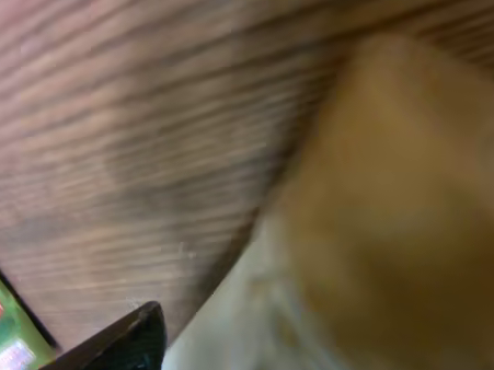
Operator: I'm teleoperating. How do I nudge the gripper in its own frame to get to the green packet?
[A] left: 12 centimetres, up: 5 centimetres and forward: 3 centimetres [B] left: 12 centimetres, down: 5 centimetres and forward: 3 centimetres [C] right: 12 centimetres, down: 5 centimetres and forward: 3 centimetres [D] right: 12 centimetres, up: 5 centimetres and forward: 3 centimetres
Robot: [B] left: 12 centimetres, down: 5 centimetres and forward: 3 centimetres
